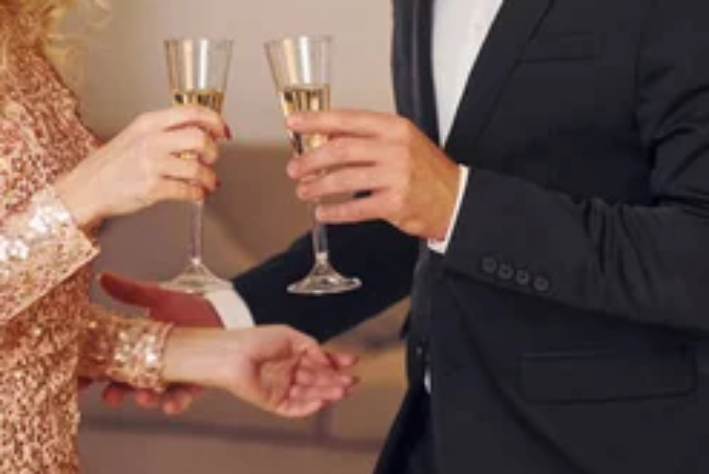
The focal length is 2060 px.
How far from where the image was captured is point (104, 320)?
7.71ft

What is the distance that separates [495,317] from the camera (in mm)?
2105

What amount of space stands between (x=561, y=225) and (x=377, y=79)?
3.68 m

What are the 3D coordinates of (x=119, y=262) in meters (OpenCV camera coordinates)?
(-0.59, 0.06, 5.15)

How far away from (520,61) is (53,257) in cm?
50

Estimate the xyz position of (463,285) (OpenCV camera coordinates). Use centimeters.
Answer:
(11, 5, 213)

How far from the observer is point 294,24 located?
572cm

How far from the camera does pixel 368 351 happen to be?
4964mm

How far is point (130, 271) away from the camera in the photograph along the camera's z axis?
5112 millimetres

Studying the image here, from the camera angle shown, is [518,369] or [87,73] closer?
[518,369]

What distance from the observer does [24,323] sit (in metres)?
2.12

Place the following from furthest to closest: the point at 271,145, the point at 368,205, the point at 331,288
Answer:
1. the point at 271,145
2. the point at 331,288
3. the point at 368,205

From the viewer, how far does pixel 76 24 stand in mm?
5881

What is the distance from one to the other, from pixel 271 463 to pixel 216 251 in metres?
0.63

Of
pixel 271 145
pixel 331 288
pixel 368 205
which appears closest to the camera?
pixel 368 205

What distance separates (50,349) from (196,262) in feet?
0.81

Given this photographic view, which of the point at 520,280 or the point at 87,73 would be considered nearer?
the point at 520,280

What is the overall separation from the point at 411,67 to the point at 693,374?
454mm

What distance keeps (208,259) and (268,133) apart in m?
0.79

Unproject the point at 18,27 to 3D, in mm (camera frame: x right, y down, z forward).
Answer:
(-360, -224, 2191)

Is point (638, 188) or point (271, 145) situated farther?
point (271, 145)

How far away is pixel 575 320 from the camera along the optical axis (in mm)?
2085

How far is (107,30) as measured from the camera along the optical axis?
592 centimetres
